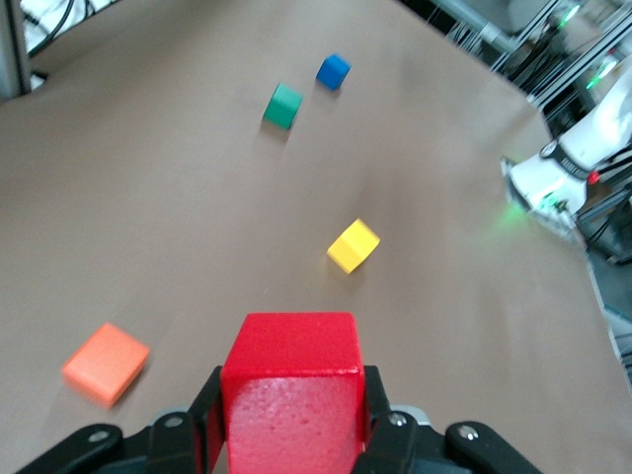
- What gripper opening do I need for the blue cube located at x=334, y=70, in inches? Round it.
= 2
- which of the red block located at x=290, y=380 and the blue cube located at x=334, y=70 does the camera see from farther away
= blue cube
